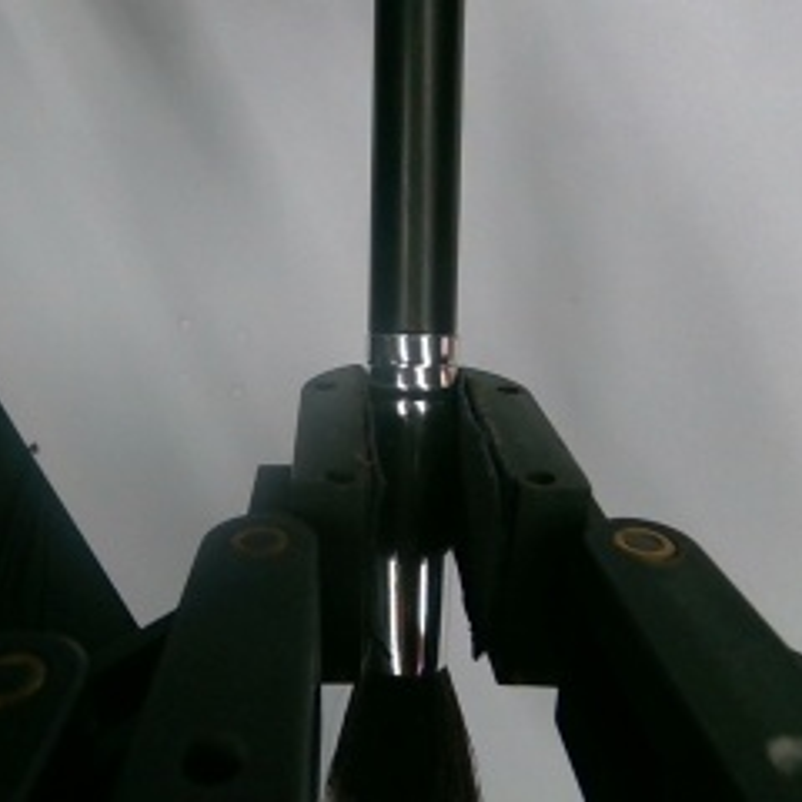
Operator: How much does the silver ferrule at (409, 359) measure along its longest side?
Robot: 0.010 m.
